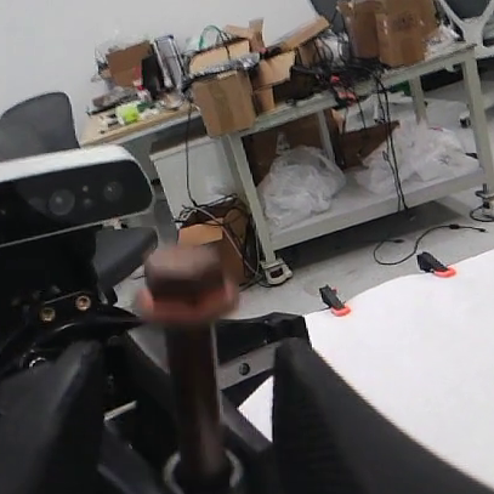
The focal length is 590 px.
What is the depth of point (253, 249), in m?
2.49
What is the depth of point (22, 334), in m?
0.19
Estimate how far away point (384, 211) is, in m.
2.31
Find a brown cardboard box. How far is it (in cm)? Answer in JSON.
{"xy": [222, 97], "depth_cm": 207.7}
